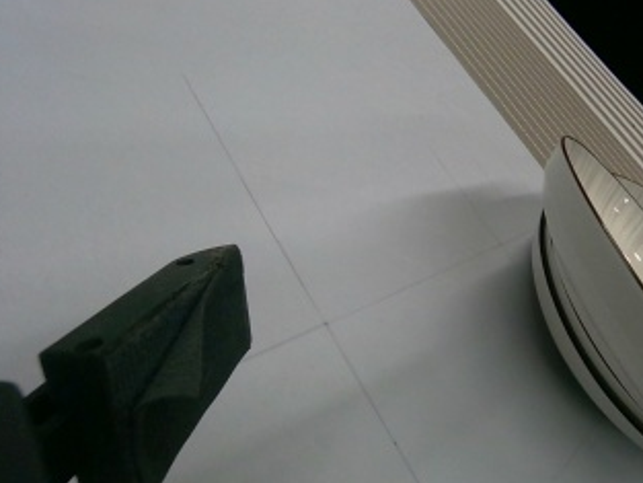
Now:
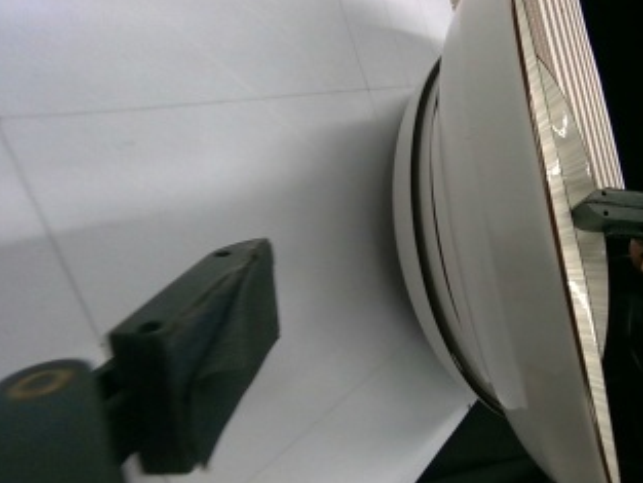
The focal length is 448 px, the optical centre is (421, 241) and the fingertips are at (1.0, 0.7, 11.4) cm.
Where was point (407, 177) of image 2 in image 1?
[548, 294]
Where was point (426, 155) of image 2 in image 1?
[558, 273]
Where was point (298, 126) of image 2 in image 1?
[464, 283]
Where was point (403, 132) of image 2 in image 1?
[536, 264]
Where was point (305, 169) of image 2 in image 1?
[477, 310]
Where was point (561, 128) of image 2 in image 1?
out of view
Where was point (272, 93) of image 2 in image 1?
[443, 268]
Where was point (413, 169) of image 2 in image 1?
[551, 287]
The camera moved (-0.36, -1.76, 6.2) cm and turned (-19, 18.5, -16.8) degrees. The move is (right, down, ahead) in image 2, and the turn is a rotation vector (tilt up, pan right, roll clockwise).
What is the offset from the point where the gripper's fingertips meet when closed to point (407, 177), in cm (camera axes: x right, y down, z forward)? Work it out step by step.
Match in image 1: (548, 294)
Lens distortion: small
Without the rotation = (548, 294) rotated by (19, -18.5, 16.8) degrees = (403, 158)
Disparity in y = 158 - 177 = -19 px
Pixels from centre = 158 - 241 = -83 px
Depth = (focal length · move down - pixels from centre · move ahead) / disparity = (448 · (-1.76) - (-83) · 6.2) / (-19) = (-788.48 - (-514.6)) / (-19) = -273.88 / (-19) = 14.4 cm
Right of the camera = (x - centre x) · depth / focal length = (407 - 421) · 14.4 / 448 = -0.5 cm
Down from the camera = (y - centre y) · depth / focal length = (177 - 241) · 14.4 / 448 = -2.1 cm
Offset = (right, down, depth) - fingertips = (-0.5, -2.1, 14.4) - (1.0, 0.7, 11.4) = (-1.5, -2.8, 3.0) cm
If I closed now, would that point be between the fingertips? no
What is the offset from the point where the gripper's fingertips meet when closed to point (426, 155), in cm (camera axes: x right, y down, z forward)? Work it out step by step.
Match in image 1: (558, 273)
Lens distortion: small, but the point shifts too little to triangulate reliably
Depth ≈ 14.8 cm
Right of the camera = (x - centre x) · depth / focal length = (426 - 421) · 14.8 / 448 = 0.2 cm
Down from the camera = (y - centre y) · depth / focal length = (155 - 241) · 14.8 / 448 = -2.8 cm
Offset = (right, down, depth) - fingertips = (0.2, -2.8, 14.8) - (1.0, 0.7, 11.4) = (-0.8, -3.5, 3.4) cm
If I closed now, would that point be between the fingertips? no
